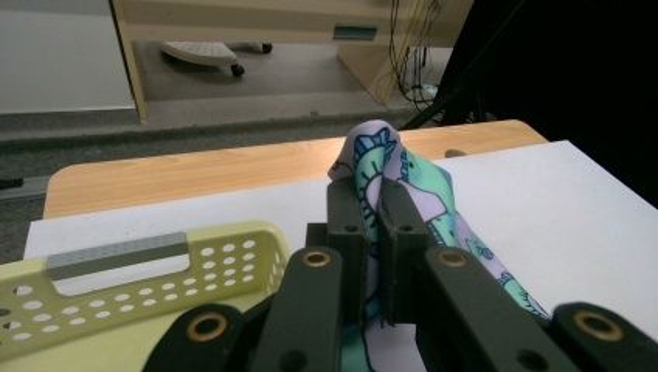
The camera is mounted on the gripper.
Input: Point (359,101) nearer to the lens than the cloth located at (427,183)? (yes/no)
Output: No.
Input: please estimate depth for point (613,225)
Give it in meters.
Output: 0.472 m.
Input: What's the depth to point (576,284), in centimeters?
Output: 38.0 cm.
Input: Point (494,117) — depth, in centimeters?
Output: 148.4 cm.
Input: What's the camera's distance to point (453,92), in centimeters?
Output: 150.1 cm.
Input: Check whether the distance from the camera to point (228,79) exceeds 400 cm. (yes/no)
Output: No.
